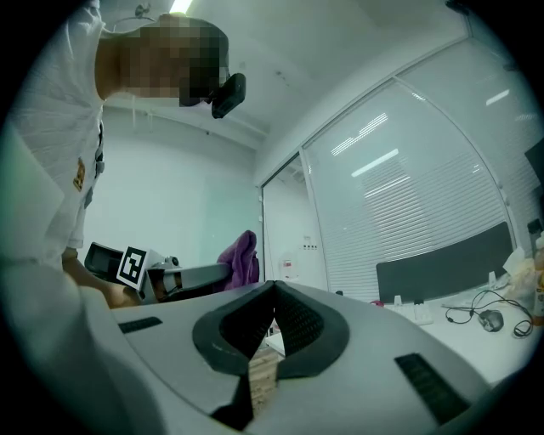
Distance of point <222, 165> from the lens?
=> About 6.6 ft
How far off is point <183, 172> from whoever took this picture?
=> About 5.4 ft
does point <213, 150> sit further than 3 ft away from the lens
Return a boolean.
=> True
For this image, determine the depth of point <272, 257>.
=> About 6.5 ft
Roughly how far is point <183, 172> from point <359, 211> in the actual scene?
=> About 7.3 ft
